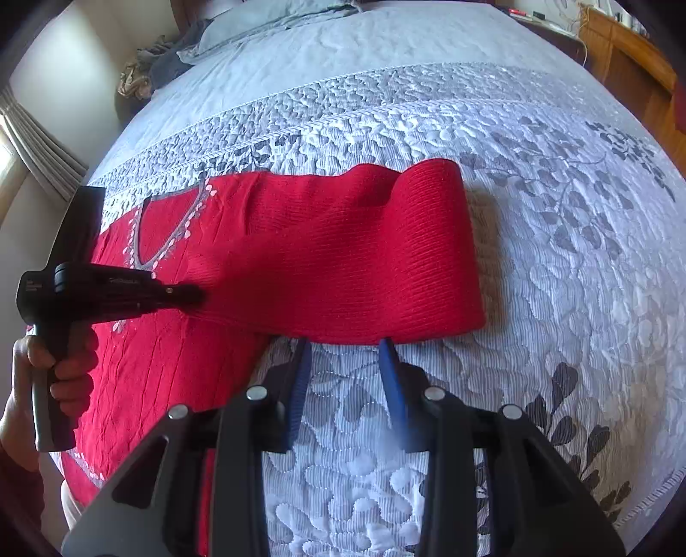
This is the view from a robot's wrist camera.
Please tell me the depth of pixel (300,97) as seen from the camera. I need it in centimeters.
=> That's 36 cm.
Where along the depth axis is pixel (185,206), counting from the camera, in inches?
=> Around 12 in.
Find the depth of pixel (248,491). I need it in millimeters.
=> Roughly 43 mm from the viewpoint.
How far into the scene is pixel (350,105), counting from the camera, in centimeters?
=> Looks like 31 cm.
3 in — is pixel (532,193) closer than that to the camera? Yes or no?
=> No.
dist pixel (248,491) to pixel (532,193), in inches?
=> I'd say 10 in.
